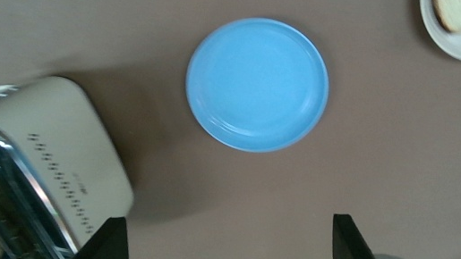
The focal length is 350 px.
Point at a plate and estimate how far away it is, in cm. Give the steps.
Position in the image: (258, 82)
Opposite edges: (186, 84), (328, 84)
Size in the image = 328 − 186 = 142 px
True size ≈ 20.1 cm
Depth = focal length × true size / size in the image = 350 × 20.1 / 142 = 49.5 cm
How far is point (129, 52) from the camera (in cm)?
49.8
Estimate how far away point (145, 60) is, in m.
0.502
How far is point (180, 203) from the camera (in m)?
0.583
